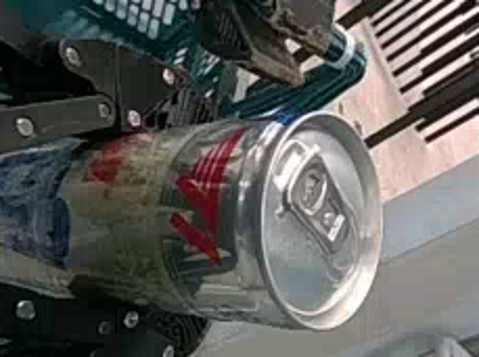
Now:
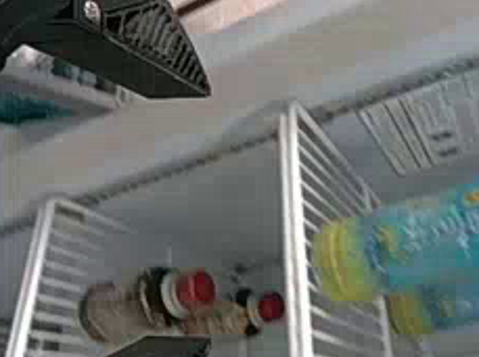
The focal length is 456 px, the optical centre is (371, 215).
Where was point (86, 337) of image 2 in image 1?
out of view
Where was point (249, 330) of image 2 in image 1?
out of view
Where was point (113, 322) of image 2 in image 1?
out of view
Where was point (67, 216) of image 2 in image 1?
out of view
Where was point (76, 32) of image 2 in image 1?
on the gripper
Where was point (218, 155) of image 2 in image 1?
out of view
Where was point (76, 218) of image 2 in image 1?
out of view
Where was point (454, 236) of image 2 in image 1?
out of view
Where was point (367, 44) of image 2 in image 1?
out of view
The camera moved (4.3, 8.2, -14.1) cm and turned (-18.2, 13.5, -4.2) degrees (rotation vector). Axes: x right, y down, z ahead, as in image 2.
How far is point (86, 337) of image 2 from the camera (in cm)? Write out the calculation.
Same point in image 1: out of view, so can't triangulate
Depth ≈ 45.6 cm
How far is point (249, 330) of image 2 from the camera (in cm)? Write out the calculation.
Same point in image 1: out of view, so can't triangulate
Depth ≈ 55.7 cm
